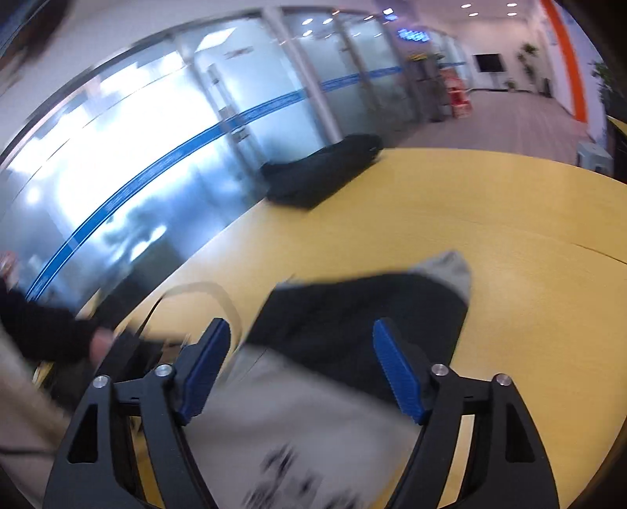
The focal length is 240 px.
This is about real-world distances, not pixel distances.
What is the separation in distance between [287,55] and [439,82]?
3498 mm

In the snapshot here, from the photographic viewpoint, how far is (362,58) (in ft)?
8.572

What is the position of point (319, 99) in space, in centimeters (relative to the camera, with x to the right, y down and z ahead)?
(19.9, -193.2, 240.8)

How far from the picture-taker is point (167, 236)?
192.1cm

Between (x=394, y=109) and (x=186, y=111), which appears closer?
(x=186, y=111)

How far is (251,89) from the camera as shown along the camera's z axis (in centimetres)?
192.9

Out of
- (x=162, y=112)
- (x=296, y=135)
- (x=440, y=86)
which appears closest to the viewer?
(x=162, y=112)

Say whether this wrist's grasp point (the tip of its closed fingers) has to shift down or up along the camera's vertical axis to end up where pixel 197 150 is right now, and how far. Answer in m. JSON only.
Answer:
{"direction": "up", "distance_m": 1.031}

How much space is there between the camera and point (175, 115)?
1.622 metres

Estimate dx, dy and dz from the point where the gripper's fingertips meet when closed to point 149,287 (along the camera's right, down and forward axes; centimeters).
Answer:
(-141.3, 19.8, 176.7)

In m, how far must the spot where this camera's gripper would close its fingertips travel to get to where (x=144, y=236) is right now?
2.170

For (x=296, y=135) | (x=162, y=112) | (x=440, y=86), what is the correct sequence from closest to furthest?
(x=162, y=112)
(x=296, y=135)
(x=440, y=86)

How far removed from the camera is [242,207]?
229.1 cm

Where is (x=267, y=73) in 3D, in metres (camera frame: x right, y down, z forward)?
(-0.373, -1.972, 1.945)

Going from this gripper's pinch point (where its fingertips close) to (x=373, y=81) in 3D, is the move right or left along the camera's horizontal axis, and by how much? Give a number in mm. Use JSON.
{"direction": "right", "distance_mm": 1077}

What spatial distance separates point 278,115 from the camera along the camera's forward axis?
2188mm

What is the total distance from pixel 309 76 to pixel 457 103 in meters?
3.583

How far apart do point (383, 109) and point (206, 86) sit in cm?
271.8

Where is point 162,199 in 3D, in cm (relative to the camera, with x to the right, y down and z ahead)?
(-122.7, -54.6, 180.7)

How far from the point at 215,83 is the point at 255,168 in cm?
98.3

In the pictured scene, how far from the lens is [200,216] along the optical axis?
207.7cm

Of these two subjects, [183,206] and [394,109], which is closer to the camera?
[183,206]

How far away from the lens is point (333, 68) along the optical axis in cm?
239.6

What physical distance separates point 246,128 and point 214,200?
0.781 metres

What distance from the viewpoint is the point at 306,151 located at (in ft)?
8.318

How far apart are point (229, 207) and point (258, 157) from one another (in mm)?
581

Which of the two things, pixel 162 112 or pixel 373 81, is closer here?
pixel 162 112
